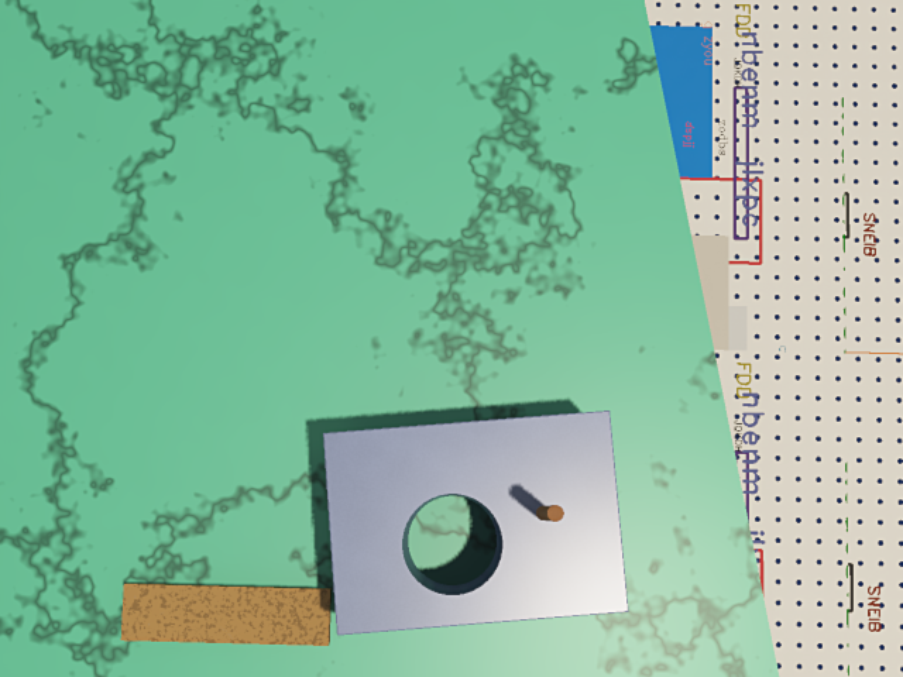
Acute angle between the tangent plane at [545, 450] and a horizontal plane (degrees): 0°
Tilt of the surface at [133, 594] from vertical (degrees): 90°
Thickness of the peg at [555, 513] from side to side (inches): 0.2 in
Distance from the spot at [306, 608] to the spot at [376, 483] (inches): 3.4 in
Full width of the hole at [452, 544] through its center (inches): 1.4 in
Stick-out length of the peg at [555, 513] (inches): 2.5 in
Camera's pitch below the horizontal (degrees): 83°
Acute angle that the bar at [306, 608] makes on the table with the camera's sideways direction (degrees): 1°
